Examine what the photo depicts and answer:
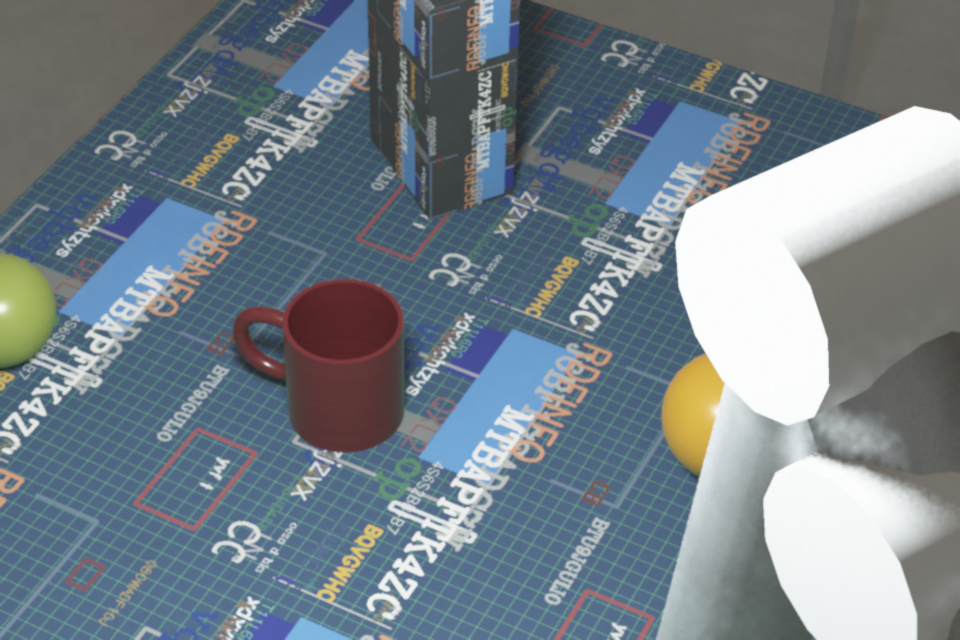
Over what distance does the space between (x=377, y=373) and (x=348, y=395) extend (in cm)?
2.1

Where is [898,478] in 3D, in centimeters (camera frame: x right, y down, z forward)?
(14.4, 5.4, 76.7)

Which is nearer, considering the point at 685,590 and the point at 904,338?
the point at 904,338

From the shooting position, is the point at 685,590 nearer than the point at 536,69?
Yes

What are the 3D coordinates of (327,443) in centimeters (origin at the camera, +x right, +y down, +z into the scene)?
(-9.0, 7.3, 131.4)

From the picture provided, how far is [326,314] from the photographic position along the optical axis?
132.8cm

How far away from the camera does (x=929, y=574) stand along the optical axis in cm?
75.6

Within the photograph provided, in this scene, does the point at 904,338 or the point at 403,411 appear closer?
the point at 904,338

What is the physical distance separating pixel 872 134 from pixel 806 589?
0.550ft

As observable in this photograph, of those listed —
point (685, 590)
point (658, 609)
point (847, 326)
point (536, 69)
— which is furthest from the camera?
point (536, 69)

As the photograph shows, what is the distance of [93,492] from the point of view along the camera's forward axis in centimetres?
129.2

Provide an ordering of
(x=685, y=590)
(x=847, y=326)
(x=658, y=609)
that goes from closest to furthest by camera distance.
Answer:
(x=847, y=326), (x=685, y=590), (x=658, y=609)

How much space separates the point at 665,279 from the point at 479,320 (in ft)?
0.411

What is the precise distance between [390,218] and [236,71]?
190mm

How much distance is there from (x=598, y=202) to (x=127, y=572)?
1.381 ft

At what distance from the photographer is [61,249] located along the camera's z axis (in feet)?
4.720

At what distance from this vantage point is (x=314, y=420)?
130.4 cm

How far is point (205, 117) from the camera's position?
5.041ft

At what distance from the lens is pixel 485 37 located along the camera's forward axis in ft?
4.528

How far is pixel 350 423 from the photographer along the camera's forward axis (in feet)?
4.265

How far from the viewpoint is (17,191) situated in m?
2.566

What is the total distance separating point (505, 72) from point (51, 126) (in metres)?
1.351

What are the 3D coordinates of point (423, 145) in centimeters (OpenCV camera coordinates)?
(-3.6, -11.2, 142.9)
